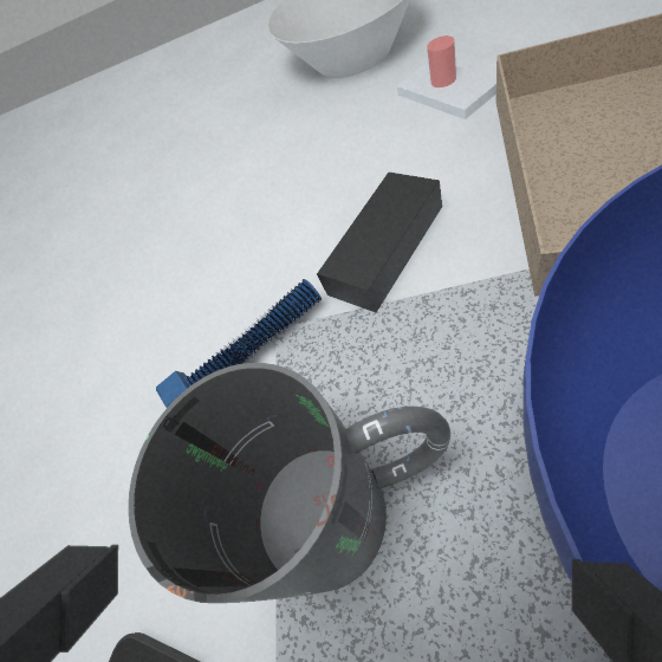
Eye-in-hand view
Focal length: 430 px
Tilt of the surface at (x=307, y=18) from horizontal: 56°
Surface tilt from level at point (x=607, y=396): 48°
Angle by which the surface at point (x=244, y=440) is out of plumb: 3°
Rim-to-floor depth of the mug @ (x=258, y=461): 0.098 m
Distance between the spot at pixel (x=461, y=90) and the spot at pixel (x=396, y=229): 0.181 m
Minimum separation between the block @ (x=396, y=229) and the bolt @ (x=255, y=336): 0.007 m
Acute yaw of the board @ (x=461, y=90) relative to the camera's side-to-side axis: 51°
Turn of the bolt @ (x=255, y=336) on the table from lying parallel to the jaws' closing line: 41°
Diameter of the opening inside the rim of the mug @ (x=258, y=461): 0.076 m
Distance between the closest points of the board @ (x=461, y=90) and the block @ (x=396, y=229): 0.101 m
